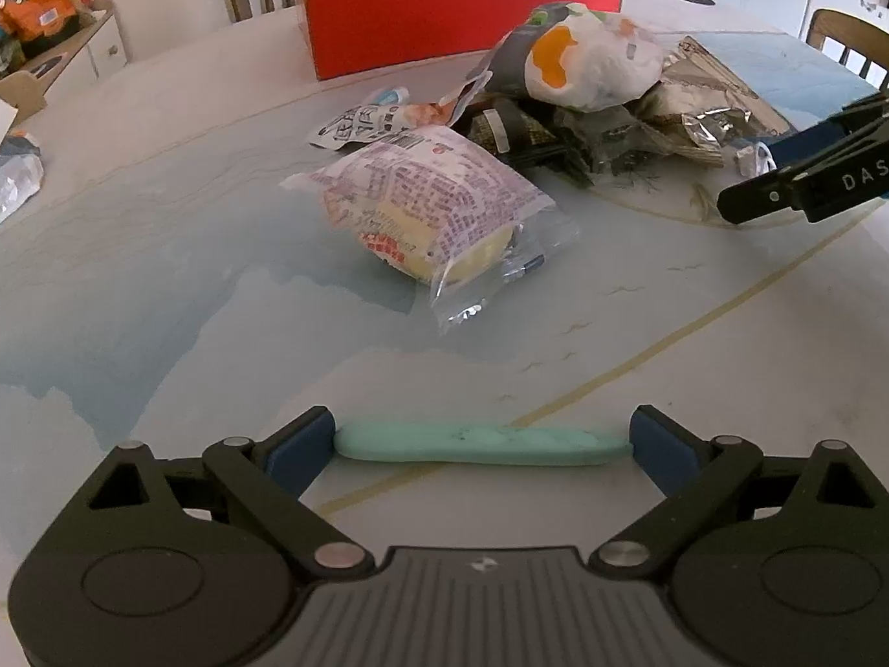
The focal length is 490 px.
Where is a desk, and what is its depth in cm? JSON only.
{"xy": [164, 267], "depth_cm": 20.5}
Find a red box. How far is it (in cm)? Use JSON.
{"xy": [462, 2], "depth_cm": 32.7}
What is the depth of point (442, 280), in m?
0.17
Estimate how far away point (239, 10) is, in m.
0.91
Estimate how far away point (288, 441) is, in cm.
10.5
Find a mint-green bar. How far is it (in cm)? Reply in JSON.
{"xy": [484, 445], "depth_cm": 14.3}
